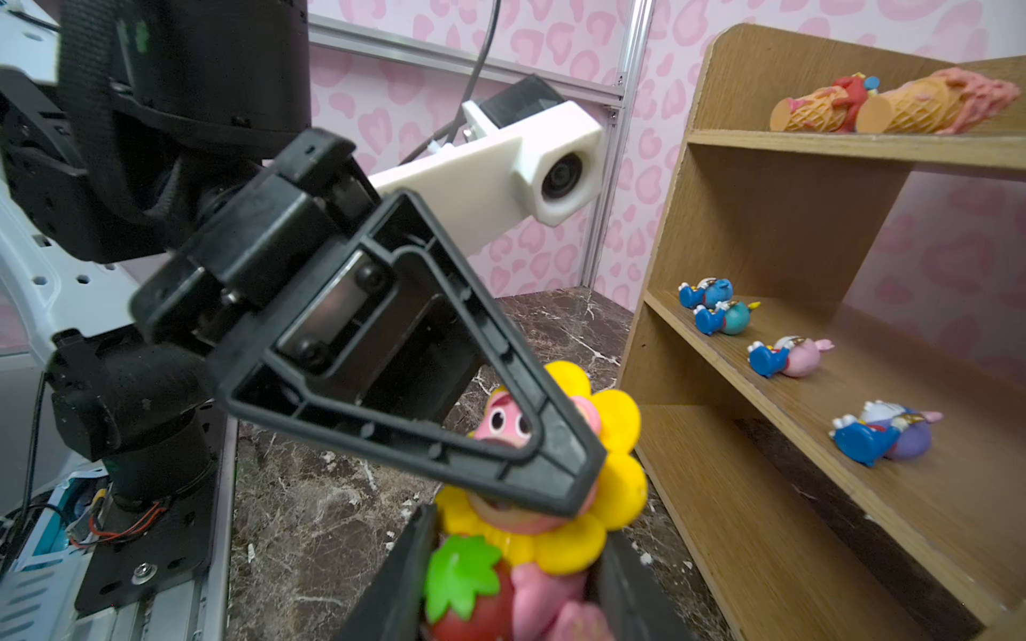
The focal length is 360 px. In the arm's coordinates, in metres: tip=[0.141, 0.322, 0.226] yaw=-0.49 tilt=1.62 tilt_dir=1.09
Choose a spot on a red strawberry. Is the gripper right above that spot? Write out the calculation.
Red strawberry: at (471, 604)
Where the gripper would land: (511, 526)
Gap right in the picture ≈ -0.009 m
Gap up in the picture ≈ -0.026 m
Picture right, in the arm's axes = (cos(yaw), sin(yaw)) = (cos(-0.49), sin(-0.49)) = (0.882, -0.471)
Picture up, in the arm's axes = (-sin(yaw), cos(yaw)) = (0.471, 0.882)
Move = gap right * picture right + gap up * picture up = -0.009 * (0.882, -0.471) + (-0.026) * (0.471, 0.882) = (-0.020, -0.019) m
New position = tip + move = (0.141, 0.322) + (-0.020, -0.019) = (0.121, 0.303) m
Length of the move = sqrt((-0.020)^2 + (-0.019)^2) = 0.028 m
Lined up (within 0.02 m)? 0.028 >= 0.02, so no
